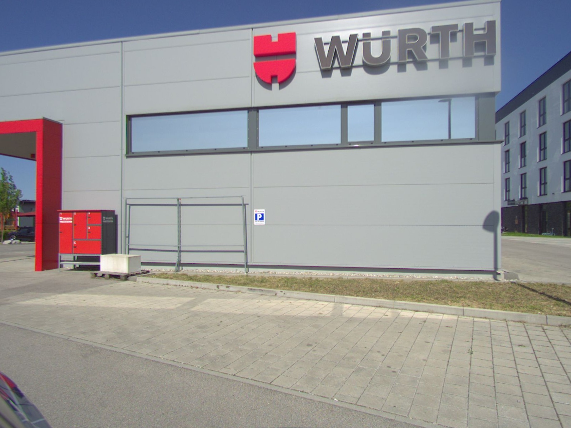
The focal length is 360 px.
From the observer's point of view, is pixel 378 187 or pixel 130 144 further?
pixel 130 144

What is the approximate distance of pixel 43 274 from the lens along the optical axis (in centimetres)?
960

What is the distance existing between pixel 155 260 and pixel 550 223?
34245 mm

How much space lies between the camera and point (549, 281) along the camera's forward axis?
26.2ft

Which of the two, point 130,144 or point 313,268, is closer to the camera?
point 313,268

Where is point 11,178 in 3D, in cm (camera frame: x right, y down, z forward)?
(-2215, -278, 2923)

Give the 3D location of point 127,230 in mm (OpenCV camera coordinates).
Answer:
(-4587, 470, 10451)

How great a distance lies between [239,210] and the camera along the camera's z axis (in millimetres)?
9753

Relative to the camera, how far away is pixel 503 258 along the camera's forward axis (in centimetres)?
844

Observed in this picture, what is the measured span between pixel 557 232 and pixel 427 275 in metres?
29.0

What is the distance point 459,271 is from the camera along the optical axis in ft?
28.4

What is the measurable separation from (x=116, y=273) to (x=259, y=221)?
3753 millimetres

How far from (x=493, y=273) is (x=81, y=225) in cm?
1085

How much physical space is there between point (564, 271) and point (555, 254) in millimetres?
5771

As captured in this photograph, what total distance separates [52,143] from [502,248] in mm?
12679

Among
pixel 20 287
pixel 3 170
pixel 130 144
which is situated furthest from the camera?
pixel 3 170

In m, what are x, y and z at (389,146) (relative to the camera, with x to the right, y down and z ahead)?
(2.64, -1.67, 8.96)

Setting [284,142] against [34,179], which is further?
[34,179]

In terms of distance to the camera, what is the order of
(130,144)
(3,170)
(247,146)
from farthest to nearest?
1. (3,170)
2. (130,144)
3. (247,146)

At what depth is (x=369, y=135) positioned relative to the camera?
30.2ft

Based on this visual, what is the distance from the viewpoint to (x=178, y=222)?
1012 cm

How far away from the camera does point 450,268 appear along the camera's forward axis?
8.61 meters

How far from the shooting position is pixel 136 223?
10.4 metres
